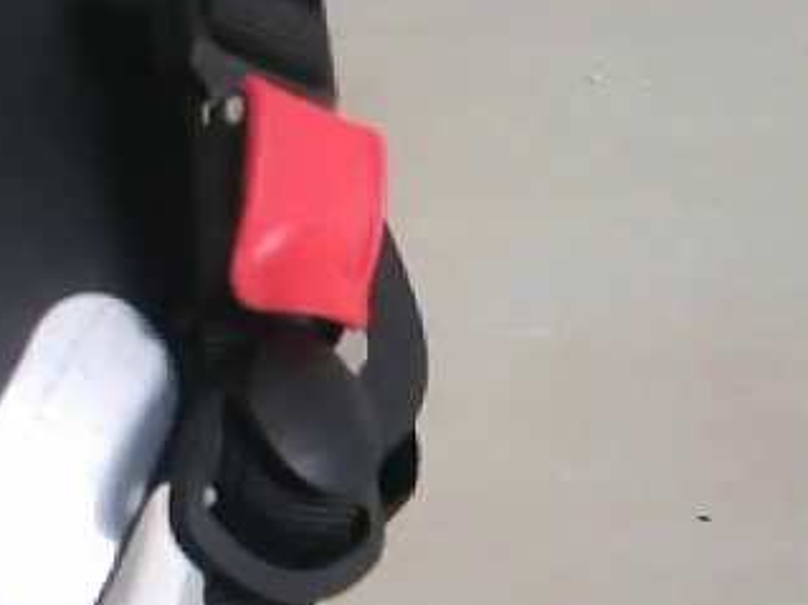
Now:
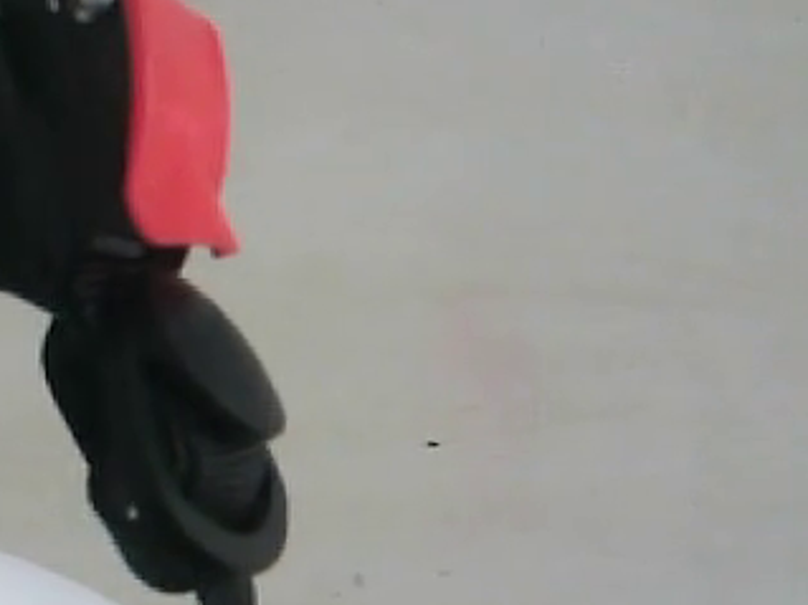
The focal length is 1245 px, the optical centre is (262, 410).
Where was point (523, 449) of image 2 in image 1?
[796, 525]
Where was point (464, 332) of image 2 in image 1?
[735, 410]
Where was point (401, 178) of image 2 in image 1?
[671, 261]
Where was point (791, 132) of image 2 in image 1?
out of view
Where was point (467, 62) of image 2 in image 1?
[737, 146]
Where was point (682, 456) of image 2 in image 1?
out of view
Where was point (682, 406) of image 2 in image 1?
out of view
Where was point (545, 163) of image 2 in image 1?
out of view
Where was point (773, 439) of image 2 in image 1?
out of view
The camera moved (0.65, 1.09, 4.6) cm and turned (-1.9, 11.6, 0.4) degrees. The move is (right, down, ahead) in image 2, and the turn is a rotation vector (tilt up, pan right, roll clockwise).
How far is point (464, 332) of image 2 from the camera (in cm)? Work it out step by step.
Match in image 1: (735, 410)
Lens distortion: small
Without the rotation = (735, 410) rotated by (1.9, -11.6, -0.4) degrees = (464, 367)
Disparity in y = 367 - 332 = 35 px
Pixels from centre = 367 - 410 = -43 px
Depth = (focal length * move down - pixels from centre * move ahead) / disparity = (1245 * 1.09 - (-43) * 4.6) / 35 = (1357.05 - (-197.8)) / 35 = 1554.85 / 35 = 44.4 cm
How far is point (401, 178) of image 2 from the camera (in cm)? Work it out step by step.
Match in image 1: (671, 261)
Lens distortion: small
Without the rotation = (671, 261) rotated by (1.9, -11.6, -0.4) degrees = (406, 224)
Disparity in y = 224 - 178 = 46 px
Pixels from centre = 224 - 410 = -186 px
Depth = (focal length * move down - pixels from centre * move ahead) / disparity = (1245 * 1.09 - (-186) * 4.6) / 46 = (1357.05 - (-855.6)) / 46 = 2212.65 / 46 = 48.1 cm
